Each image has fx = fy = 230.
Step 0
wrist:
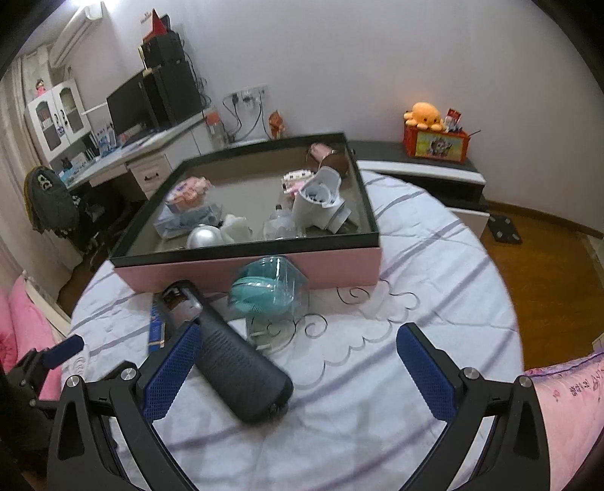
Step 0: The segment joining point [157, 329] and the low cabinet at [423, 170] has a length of 1090 millimetres.
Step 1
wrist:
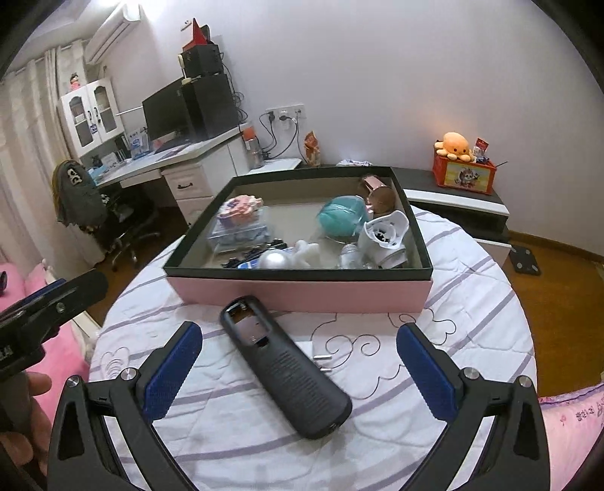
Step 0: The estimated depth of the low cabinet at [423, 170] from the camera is 883 millimetres.
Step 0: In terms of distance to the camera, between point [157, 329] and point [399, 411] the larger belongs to point [157, 329].
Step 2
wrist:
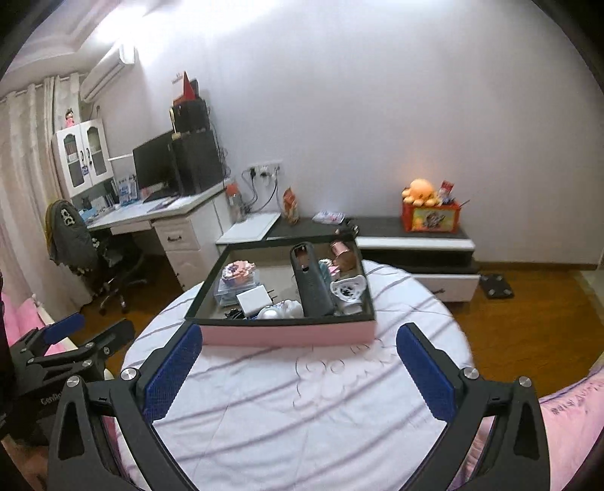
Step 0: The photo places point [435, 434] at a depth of 103 millimetres.
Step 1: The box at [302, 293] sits 214 millimetres from the camera.
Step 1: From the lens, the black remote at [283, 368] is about 162 millimetres away.
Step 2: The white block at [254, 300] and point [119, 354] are 1524 millimetres apart.
